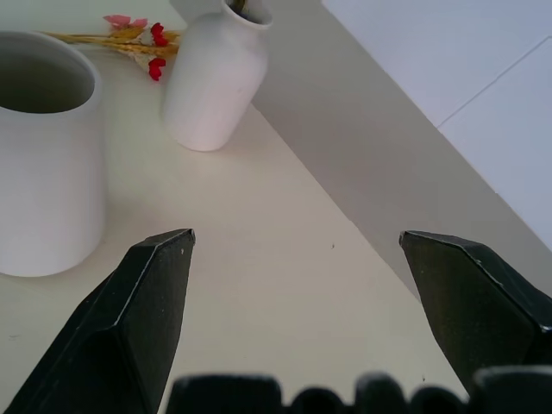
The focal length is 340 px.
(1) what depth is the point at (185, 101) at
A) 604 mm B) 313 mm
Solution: B)
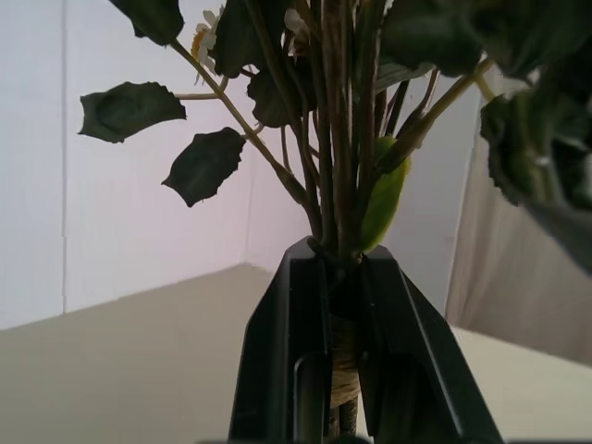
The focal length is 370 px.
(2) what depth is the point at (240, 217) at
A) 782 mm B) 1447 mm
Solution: A)
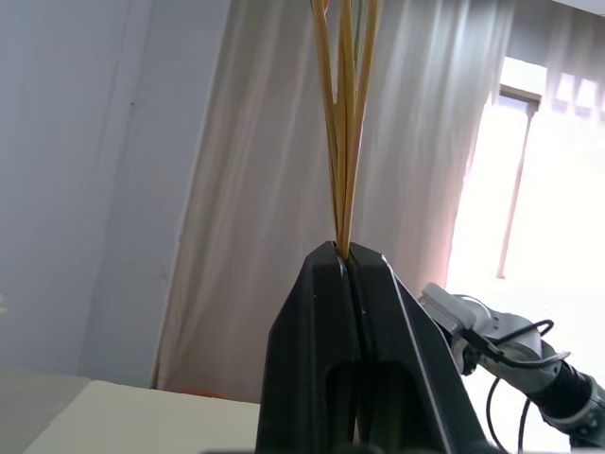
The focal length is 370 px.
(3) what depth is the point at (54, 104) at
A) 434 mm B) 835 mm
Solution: B)
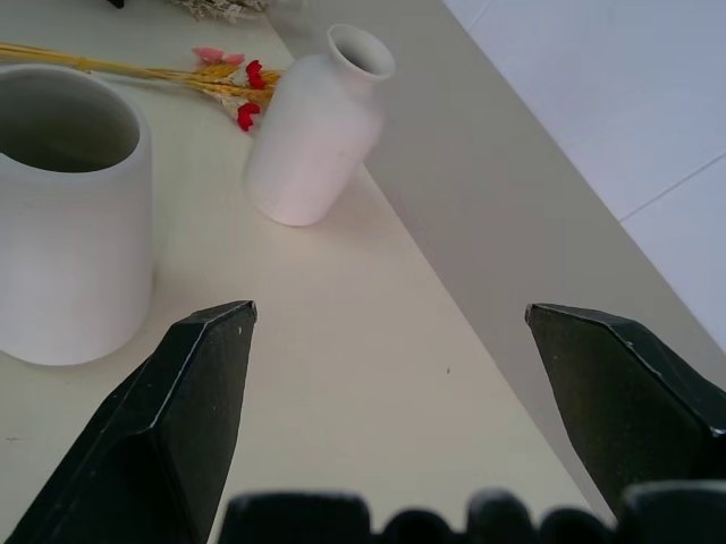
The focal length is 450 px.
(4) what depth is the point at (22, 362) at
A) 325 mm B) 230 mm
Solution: B)
